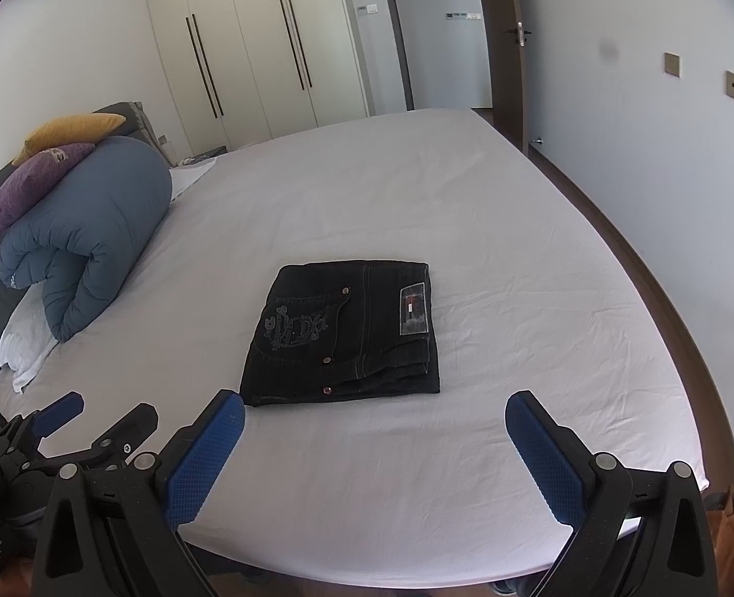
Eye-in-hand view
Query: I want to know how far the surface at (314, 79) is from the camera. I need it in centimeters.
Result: 195.0 cm
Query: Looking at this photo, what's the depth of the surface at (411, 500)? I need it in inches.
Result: 10.9 in
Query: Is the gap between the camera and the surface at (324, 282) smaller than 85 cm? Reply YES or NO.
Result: YES
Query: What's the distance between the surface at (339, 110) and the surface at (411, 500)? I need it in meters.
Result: 2.475 m
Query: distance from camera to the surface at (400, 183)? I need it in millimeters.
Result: 771 mm
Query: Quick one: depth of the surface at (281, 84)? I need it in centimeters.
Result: 196.3 cm
